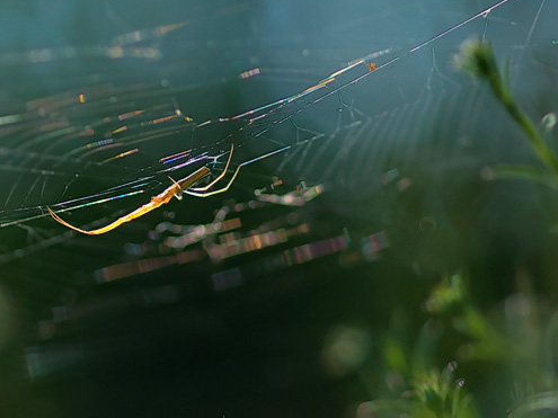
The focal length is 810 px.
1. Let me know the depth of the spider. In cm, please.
The depth is 12.5 cm.
